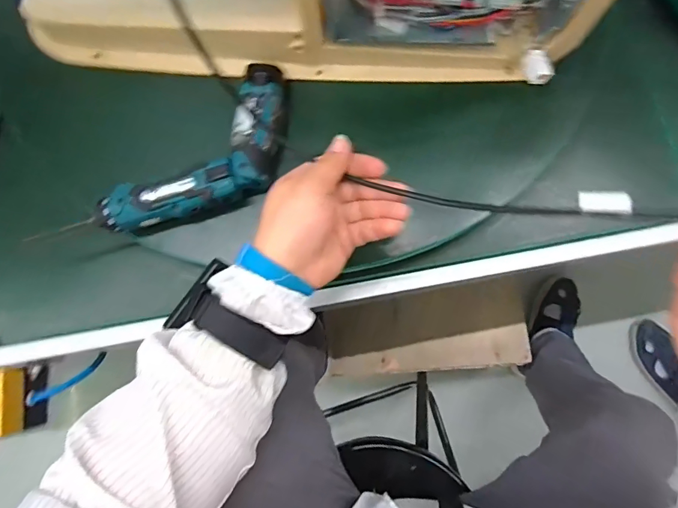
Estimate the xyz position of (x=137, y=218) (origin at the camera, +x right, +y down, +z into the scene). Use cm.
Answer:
(-18.7, -3.5, 41.9)

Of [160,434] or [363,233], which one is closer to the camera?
[160,434]

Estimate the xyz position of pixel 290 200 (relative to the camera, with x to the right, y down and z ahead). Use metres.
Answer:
(-0.035, -0.042, 0.329)

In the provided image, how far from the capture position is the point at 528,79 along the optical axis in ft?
1.361

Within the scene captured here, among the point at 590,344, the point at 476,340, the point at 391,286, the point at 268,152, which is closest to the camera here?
the point at 268,152

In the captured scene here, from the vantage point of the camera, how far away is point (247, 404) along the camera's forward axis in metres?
0.317

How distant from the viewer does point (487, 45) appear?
0.419 meters

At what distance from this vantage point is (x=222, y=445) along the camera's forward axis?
31.6cm

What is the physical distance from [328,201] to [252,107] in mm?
159

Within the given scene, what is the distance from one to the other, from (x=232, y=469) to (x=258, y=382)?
2.43 inches

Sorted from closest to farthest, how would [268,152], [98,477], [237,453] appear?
[98,477] → [237,453] → [268,152]

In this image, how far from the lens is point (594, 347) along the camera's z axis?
0.923 meters

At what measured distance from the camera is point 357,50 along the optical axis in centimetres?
43.0

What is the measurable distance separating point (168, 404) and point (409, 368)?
582 mm

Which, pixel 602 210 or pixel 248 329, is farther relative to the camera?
pixel 248 329

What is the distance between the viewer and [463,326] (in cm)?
81.3

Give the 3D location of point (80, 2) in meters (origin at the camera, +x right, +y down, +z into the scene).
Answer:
(-0.254, -0.251, 0.427)

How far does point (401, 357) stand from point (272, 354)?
535 mm

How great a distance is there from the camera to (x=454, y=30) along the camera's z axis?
41.9cm

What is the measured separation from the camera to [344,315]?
806 millimetres

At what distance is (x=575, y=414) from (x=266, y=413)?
483 mm

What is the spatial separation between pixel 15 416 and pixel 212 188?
0.349m

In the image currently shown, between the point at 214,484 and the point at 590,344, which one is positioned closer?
the point at 214,484
